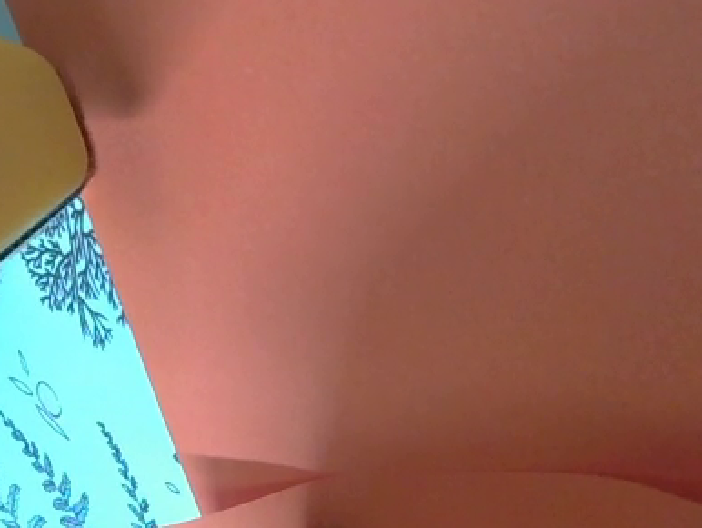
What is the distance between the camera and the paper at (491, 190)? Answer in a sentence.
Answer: The paper at (491, 190) sits 6.2 centimeters from the camera.
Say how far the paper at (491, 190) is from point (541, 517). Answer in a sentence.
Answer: A string stretched from the paper at (491, 190) to point (541, 517) would measure 3.2 centimeters.
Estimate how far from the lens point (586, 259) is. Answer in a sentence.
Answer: From the lens, point (586, 259) is about 5.9 centimeters away.
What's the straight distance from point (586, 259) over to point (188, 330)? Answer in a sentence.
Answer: The estimated distance from point (188, 330) to point (586, 259) is 5.5 centimeters.
